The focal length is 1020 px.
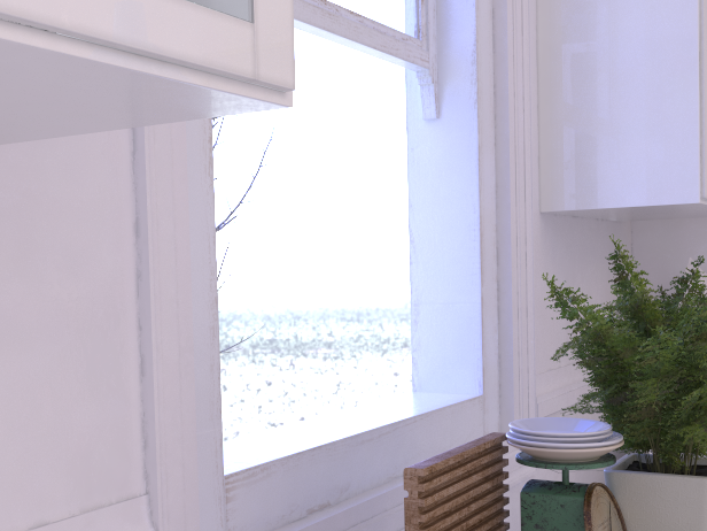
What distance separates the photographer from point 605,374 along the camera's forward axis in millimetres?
1503

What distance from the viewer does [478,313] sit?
237cm

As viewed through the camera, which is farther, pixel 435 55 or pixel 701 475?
pixel 435 55

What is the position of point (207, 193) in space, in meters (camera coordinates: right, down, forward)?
(-0.21, -0.10, 1.45)

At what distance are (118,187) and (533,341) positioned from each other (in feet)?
4.92

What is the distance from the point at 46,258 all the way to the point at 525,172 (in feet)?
5.21

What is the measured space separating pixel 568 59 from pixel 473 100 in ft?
1.19

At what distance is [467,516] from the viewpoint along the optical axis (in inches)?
54.2

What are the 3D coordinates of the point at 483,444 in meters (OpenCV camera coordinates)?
(0.18, 0.25, 1.41)

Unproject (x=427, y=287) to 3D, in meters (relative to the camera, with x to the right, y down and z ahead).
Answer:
(0.17, 0.05, 2.43)

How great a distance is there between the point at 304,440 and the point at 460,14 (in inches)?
44.3

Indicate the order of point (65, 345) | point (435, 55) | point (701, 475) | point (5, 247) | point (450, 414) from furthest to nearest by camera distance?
1. point (435, 55)
2. point (450, 414)
3. point (701, 475)
4. point (65, 345)
5. point (5, 247)

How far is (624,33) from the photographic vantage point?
2519mm

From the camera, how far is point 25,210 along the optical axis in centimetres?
110

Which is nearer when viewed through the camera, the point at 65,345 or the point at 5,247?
the point at 5,247

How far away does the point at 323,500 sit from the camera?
5.60ft

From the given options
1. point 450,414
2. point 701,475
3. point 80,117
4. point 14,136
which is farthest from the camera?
point 450,414

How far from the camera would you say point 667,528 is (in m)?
1.47

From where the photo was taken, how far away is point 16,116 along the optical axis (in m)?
0.86

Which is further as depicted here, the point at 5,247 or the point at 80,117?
the point at 5,247

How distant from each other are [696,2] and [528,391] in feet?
3.23

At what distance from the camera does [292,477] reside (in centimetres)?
162

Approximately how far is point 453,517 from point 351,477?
0.51 m
